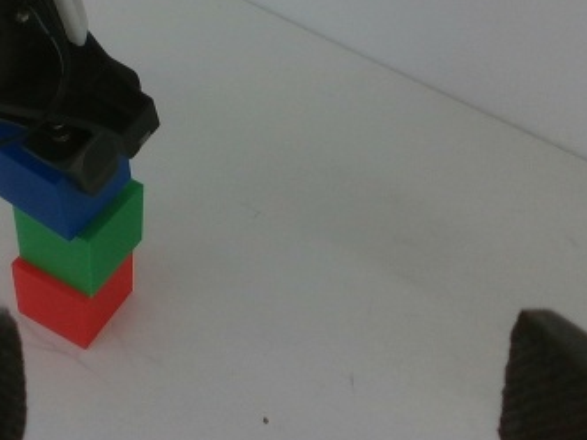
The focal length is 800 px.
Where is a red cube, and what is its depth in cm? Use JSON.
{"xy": [71, 303], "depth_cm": 46.2}
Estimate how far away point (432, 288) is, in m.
0.553
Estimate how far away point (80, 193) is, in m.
0.396
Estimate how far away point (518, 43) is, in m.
0.636
